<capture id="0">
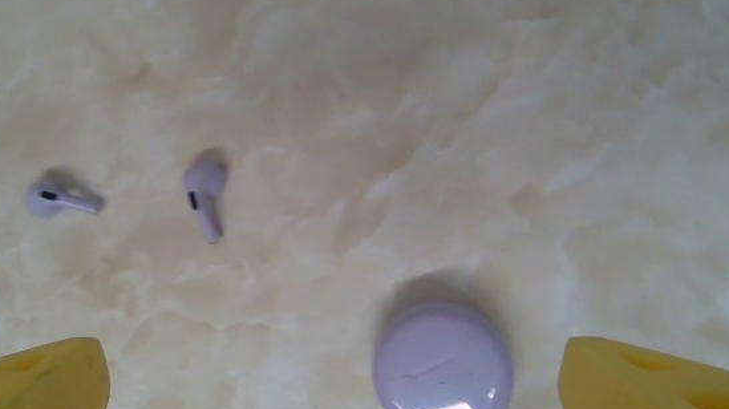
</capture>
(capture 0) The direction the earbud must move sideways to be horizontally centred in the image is right.
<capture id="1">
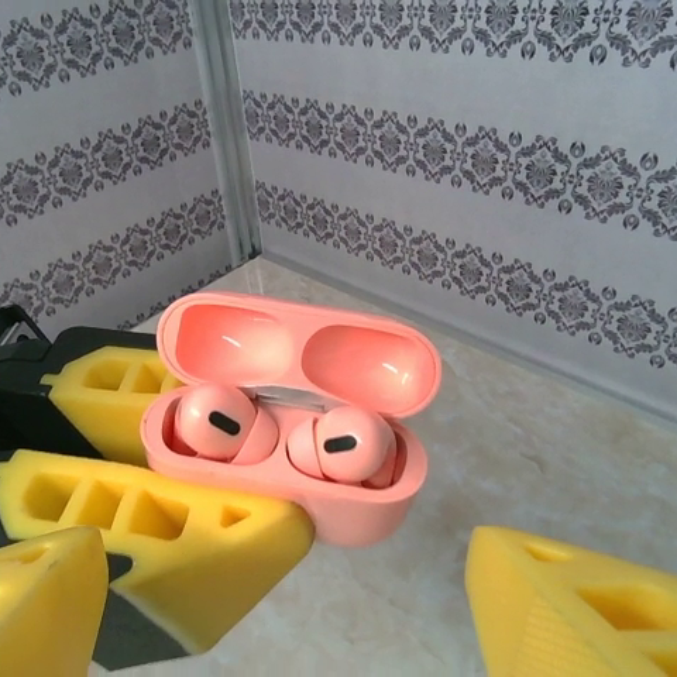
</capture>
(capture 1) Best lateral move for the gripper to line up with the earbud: left.
